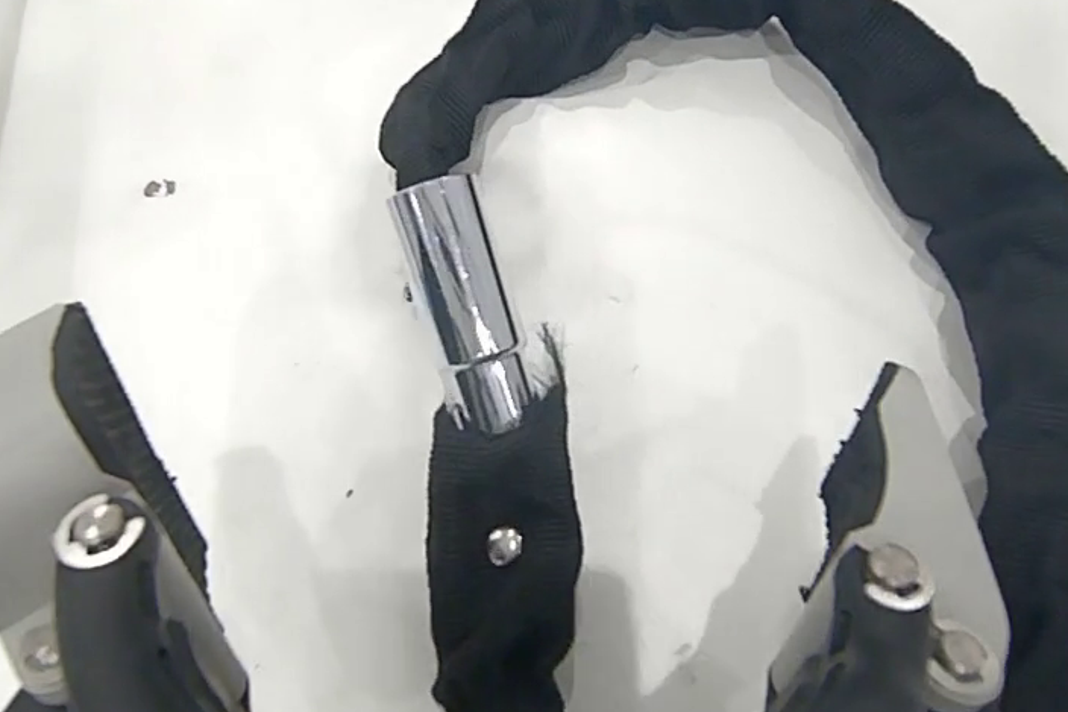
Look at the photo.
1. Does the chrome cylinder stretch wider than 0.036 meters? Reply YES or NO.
NO
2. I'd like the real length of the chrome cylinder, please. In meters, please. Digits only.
0.048
